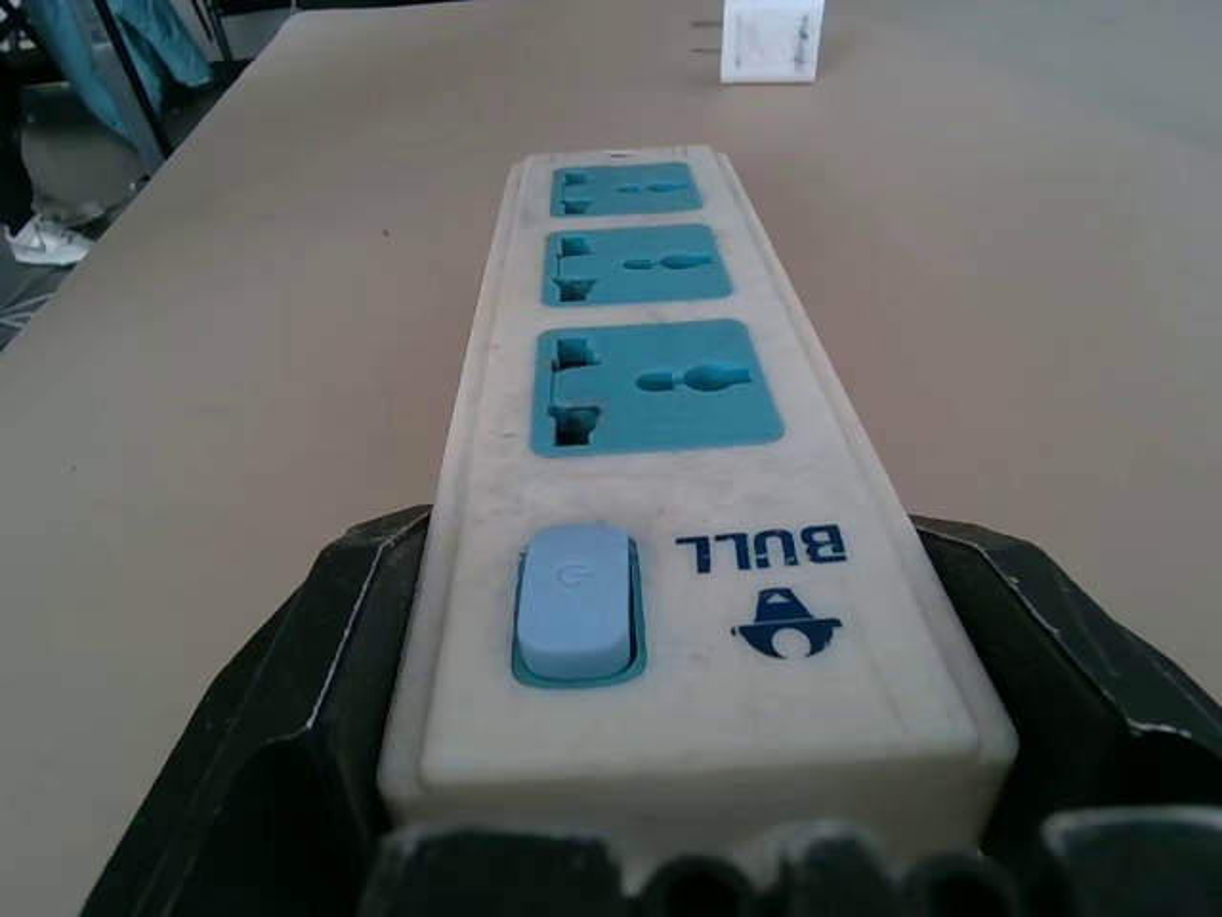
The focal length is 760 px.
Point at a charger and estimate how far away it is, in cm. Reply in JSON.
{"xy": [770, 41], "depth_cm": 34.4}
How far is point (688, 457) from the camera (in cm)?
9.3
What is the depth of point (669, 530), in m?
0.083
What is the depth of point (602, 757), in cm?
6.4
